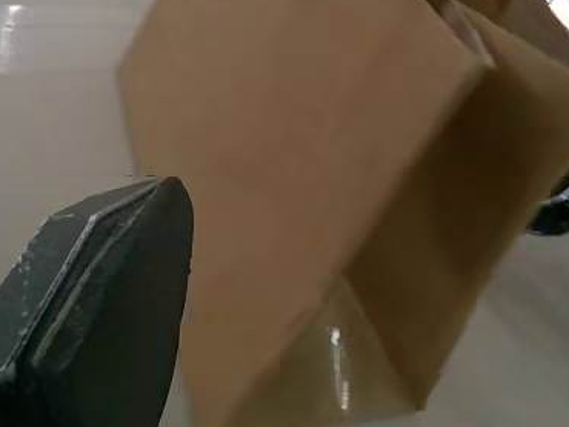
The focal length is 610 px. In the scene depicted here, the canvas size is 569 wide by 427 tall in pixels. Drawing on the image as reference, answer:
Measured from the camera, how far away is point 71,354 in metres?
0.061

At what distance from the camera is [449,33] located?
0.136 meters

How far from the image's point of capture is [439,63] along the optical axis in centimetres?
13.7

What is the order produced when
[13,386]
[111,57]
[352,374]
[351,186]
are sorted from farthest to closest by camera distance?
[111,57]
[352,374]
[351,186]
[13,386]

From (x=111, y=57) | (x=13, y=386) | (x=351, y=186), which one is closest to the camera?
(x=13, y=386)

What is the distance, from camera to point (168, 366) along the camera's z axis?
0.087 meters

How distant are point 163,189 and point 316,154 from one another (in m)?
0.085

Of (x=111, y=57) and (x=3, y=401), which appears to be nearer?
(x=3, y=401)

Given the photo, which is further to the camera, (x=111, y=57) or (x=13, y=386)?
(x=111, y=57)

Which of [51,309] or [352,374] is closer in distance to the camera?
[51,309]

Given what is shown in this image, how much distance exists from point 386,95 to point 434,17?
2.2 centimetres

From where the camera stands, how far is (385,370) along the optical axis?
251 millimetres

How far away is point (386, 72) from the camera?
149 millimetres

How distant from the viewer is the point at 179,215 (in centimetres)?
9.4

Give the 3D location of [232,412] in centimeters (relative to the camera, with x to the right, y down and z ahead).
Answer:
(-1.5, 6.0, 19.3)

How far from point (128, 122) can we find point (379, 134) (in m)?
0.177

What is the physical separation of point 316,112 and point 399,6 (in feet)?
0.126

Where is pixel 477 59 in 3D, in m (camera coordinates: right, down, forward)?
(0.043, -0.035, 0.131)

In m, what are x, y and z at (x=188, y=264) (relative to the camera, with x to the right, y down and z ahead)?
(-0.015, 0.008, 0.098)

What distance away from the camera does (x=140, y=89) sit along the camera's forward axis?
0.947 feet

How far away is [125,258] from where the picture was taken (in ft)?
0.235

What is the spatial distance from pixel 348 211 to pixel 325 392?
0.339ft
